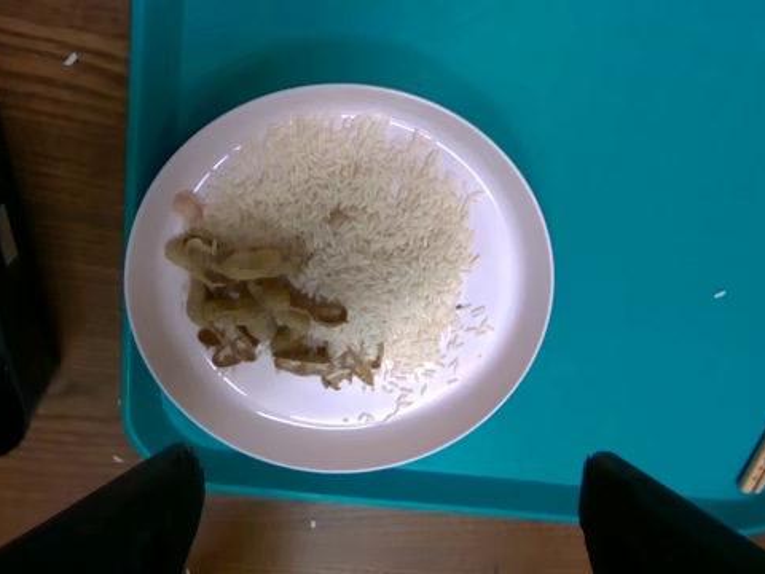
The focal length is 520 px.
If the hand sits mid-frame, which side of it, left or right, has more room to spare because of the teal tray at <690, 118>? left
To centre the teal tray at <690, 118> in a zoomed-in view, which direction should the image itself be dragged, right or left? left
